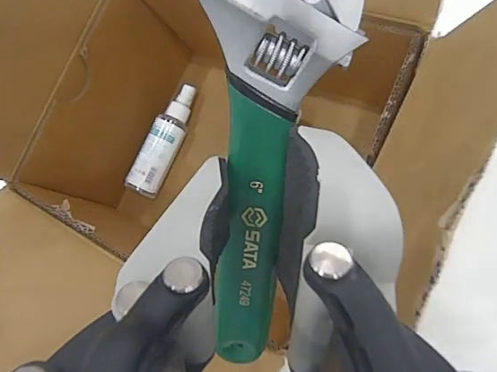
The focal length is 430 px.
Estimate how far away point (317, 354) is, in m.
0.088
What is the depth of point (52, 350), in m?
0.265
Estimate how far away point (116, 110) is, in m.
0.472
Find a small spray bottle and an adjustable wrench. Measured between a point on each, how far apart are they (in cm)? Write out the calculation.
Small spray bottle: at (163, 141), depth ~ 49.4 cm
Adjustable wrench: at (265, 130), depth ~ 11.7 cm
Difference in the image plane ~ 11.4 cm
Depth difference = 49.4 - 11.7 = 37.7 cm
Total distance = sqrt(difference in the image plane**2 + depth difference**2) = sqrt(11.4**2 + 37.7**2) = 39.4 cm
